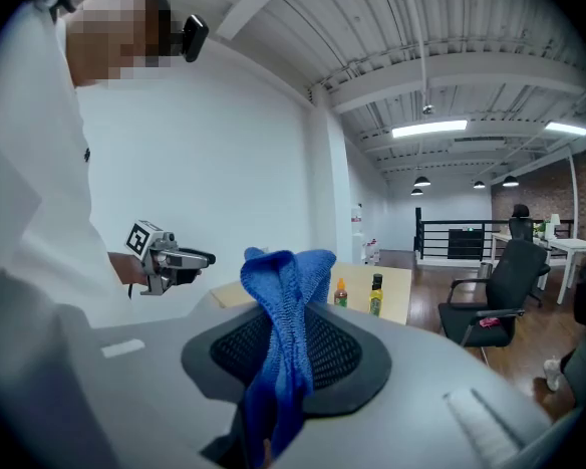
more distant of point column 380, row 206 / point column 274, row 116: point column 380, row 206
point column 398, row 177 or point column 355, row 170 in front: point column 355, row 170
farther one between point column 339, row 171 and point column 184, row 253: point column 339, row 171
